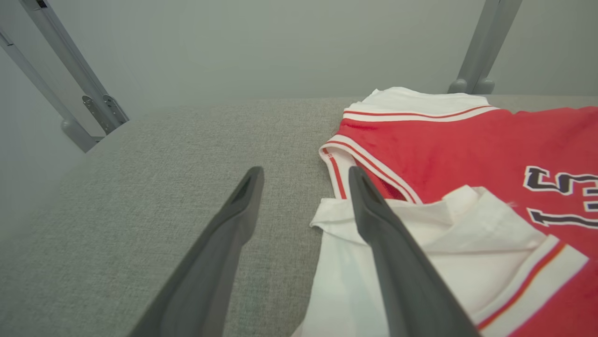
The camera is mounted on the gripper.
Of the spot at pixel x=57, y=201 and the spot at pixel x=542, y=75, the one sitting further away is the spot at pixel x=542, y=75.
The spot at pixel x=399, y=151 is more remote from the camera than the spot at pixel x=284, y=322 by 3 inches.
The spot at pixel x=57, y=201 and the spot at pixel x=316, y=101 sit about 12 inches from each other.
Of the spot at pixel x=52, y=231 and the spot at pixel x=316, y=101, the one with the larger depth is the spot at pixel x=316, y=101.
